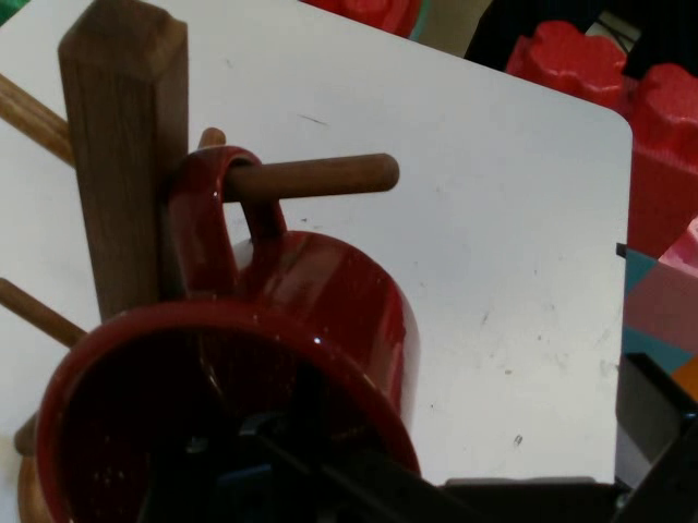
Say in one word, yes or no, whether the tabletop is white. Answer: Yes
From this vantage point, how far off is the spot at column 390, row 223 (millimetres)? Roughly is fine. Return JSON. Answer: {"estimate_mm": 541}
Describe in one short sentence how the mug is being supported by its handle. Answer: The mug's handle is looped over a wooden peg.
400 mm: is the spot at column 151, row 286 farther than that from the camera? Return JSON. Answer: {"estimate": false}
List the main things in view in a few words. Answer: Mug, wooden peg rack, white table, red bumpy objects
